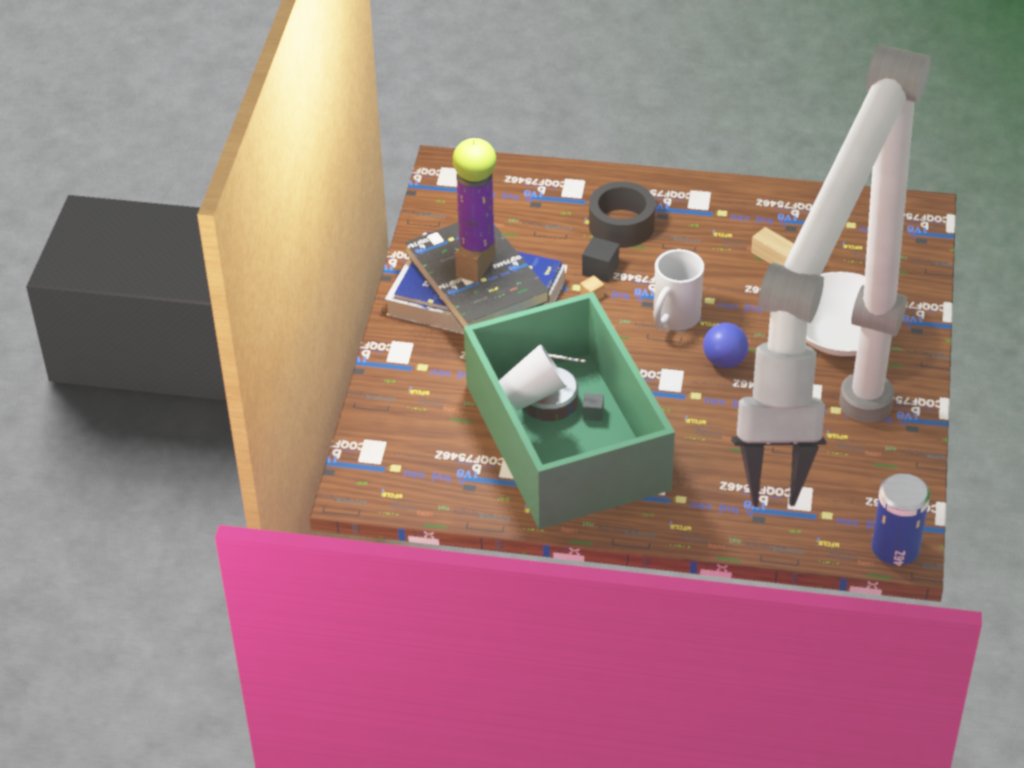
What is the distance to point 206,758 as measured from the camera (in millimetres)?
3718

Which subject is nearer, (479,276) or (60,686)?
(479,276)

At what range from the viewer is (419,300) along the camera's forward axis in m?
3.32

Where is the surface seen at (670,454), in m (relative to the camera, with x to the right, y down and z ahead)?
(0.219, 0.097, 3.048)

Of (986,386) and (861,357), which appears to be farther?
(986,386)

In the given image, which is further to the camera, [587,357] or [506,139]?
[506,139]

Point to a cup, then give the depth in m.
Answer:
(532, 379), 3.087 m

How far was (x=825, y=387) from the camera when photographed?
323.9 cm

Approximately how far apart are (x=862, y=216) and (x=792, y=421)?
0.92 m

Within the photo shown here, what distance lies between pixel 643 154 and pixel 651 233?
4.441 ft

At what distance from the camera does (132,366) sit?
14.011 ft

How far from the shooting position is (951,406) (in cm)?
425.8

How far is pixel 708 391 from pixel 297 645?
0.81m

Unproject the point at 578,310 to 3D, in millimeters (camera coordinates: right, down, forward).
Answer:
(97, -107, 3218)

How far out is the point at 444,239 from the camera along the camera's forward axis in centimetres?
337.9

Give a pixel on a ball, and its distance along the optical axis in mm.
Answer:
(725, 345), 3223 mm

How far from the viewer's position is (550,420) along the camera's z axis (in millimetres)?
3190

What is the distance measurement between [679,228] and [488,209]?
39.5 centimetres

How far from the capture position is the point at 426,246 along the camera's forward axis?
11.052ft
